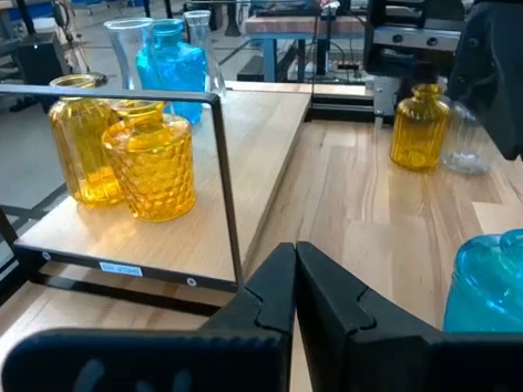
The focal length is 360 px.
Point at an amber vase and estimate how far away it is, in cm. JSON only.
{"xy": [420, 126], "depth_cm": 43.0}
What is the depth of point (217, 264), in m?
0.270
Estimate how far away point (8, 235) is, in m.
0.296
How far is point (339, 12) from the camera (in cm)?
146.3
